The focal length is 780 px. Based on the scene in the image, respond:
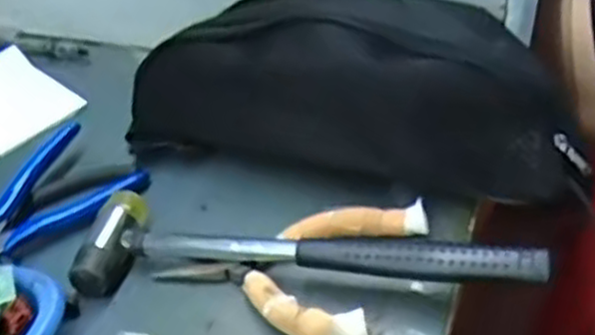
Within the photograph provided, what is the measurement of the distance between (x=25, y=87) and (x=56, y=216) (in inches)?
6.29

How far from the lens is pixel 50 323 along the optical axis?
1.262ft

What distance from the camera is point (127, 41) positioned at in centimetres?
64.2

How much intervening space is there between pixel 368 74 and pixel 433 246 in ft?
0.335

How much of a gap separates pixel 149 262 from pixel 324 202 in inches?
4.29

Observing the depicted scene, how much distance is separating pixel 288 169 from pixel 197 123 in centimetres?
6.3

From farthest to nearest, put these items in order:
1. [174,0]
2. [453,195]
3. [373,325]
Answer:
[174,0] → [453,195] → [373,325]

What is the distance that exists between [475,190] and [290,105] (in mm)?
114

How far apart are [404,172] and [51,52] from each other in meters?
0.328

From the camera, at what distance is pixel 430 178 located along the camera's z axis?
17.09 inches

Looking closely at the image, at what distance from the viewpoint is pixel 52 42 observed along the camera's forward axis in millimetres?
625

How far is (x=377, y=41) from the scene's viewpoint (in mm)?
427

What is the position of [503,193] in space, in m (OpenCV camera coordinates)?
(0.113, 0.015, 0.423)

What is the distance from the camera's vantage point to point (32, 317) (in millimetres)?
396

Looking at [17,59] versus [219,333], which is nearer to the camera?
[219,333]

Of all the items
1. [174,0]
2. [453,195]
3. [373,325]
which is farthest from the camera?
[174,0]

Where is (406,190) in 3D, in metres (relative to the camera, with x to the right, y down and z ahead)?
(0.064, 0.014, 0.455)

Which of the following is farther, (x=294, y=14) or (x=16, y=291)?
(x=294, y=14)

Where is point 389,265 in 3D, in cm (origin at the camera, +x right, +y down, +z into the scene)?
(4.6, 4.9, 39.0)

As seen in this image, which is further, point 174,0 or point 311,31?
point 174,0

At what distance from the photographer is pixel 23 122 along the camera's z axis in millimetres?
558

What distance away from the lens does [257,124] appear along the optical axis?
1.498ft

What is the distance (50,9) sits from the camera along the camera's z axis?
64.0 centimetres
